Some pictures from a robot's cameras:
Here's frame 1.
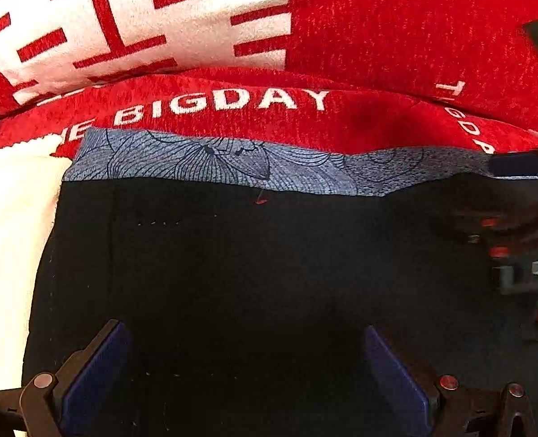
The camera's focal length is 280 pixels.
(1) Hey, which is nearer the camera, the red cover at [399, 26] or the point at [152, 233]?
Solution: the point at [152, 233]
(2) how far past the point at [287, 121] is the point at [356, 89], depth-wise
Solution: 4.1 cm
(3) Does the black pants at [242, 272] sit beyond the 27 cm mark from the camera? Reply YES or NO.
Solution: NO
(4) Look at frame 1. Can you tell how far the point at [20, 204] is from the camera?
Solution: 13.8 cm
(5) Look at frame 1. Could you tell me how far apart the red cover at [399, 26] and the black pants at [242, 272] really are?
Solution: 26.2 cm
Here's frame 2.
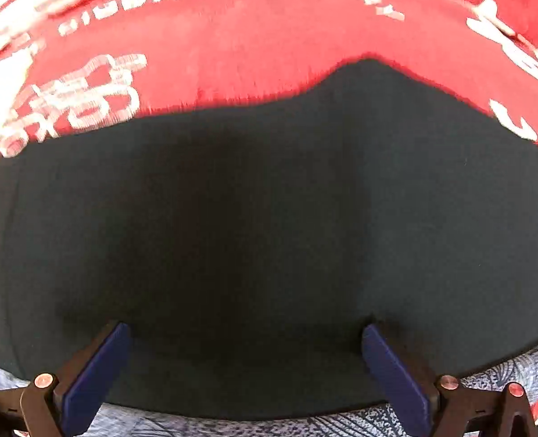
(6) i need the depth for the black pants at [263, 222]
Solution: 12.1 cm
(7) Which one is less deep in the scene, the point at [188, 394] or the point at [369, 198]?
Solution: the point at [188, 394]
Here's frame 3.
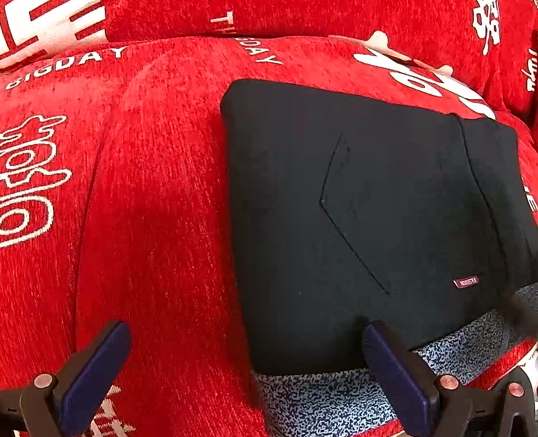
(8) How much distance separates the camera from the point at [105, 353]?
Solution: 7.9 cm
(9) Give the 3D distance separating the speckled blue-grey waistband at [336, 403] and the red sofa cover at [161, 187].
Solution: 18.3 cm
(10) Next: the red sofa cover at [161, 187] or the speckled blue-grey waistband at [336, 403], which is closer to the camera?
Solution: the speckled blue-grey waistband
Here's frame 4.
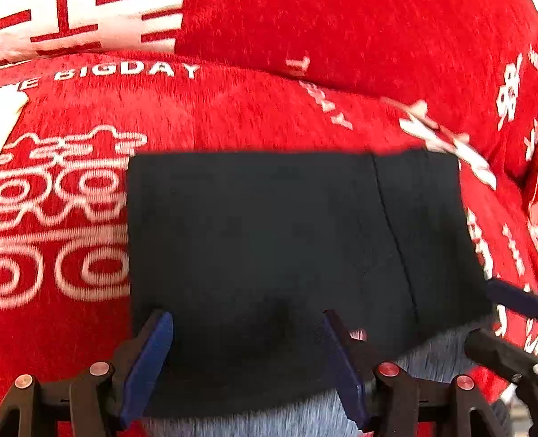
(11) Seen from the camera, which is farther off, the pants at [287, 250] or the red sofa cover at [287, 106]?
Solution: the red sofa cover
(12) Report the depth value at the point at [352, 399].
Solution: 6.9 cm
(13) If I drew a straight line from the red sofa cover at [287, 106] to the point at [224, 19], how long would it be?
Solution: 15.7 cm
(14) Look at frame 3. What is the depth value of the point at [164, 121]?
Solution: 23.8 cm
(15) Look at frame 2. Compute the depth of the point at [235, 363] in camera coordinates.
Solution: 10.6 cm
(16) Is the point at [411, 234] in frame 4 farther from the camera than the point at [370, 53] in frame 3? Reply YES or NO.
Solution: NO
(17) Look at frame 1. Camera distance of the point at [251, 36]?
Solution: 23.3 cm
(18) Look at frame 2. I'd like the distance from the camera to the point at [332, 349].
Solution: 10.8 cm
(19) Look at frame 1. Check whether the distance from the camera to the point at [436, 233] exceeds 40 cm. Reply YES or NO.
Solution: NO
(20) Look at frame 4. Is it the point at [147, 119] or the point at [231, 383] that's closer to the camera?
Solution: the point at [231, 383]
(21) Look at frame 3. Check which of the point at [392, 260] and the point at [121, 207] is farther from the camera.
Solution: the point at [121, 207]
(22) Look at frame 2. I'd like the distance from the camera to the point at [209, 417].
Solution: 9.9 cm
